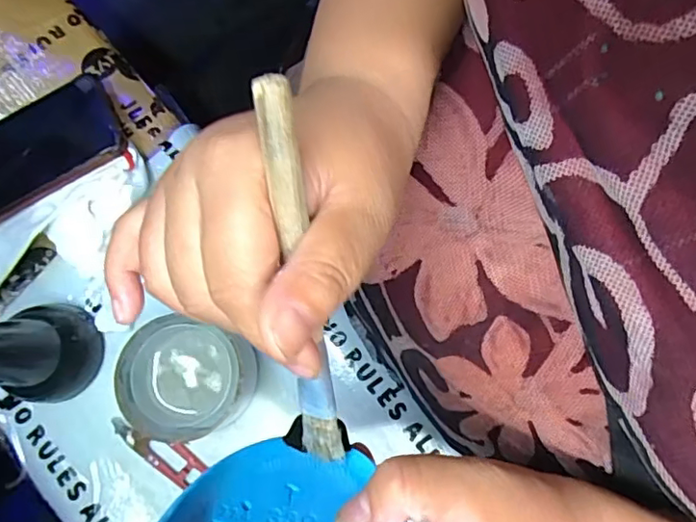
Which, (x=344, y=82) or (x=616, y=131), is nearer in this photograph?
(x=616, y=131)

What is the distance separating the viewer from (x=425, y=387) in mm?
317

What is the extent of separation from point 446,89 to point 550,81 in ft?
0.278

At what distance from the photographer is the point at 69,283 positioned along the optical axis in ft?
1.429

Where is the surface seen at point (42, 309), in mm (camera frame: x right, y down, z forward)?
(-216, 34, 407)

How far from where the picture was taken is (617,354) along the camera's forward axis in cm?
18.6

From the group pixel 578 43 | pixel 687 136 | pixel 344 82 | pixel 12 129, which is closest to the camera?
pixel 687 136

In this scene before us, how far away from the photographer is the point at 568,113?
187 mm

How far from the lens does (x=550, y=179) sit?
19.2cm

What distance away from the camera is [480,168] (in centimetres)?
25.3

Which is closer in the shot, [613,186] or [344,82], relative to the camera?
[613,186]

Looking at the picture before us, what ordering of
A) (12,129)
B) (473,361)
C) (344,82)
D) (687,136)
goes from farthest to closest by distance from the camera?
(12,129) → (473,361) → (344,82) → (687,136)

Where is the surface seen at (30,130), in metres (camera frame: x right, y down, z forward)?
(-0.246, -0.102, 0.441)

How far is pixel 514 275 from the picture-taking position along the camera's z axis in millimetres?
250

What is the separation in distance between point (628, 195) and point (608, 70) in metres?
0.038

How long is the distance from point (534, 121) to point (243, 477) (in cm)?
17.0

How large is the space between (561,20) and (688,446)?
139mm

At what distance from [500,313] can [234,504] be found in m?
0.138

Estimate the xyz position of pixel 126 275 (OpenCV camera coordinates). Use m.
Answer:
(-0.084, 0.005, 0.218)

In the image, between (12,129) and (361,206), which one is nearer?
(361,206)

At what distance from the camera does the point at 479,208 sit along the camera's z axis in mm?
253

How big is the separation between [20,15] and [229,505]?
473mm

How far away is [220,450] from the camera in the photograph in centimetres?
41.4
